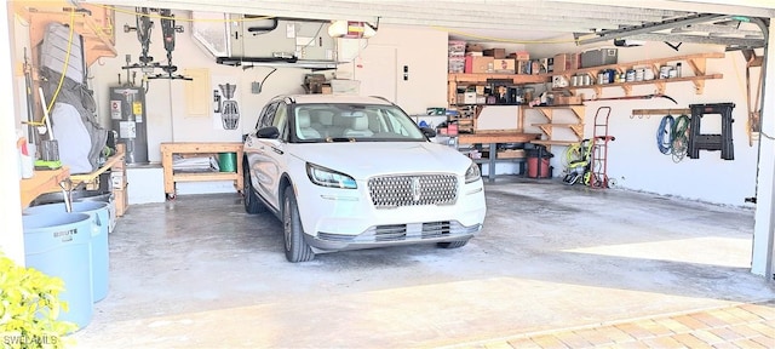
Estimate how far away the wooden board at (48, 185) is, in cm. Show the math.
Endpoints: (20, 197), (68, 171)
Actual size: about 36.0 cm
Size in pixels = sqrt((68 - 20)^2 + (197 - 171)^2) = 55 px
Focal length: about 560 px
Distance = focal length * actual size / size in pixels = 560 * 36.0 / 55 = 366.5 cm
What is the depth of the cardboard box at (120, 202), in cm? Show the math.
Endpoints: (119, 188), (122, 216)
Actual size: about 34.4 cm
Size in pixels = sqrt((122 - 119)^2 + (216 - 188)^2) = 28 px
Distance = focal length * actual size / size in pixels = 560 * 34.4 / 28 = 688.0 cm
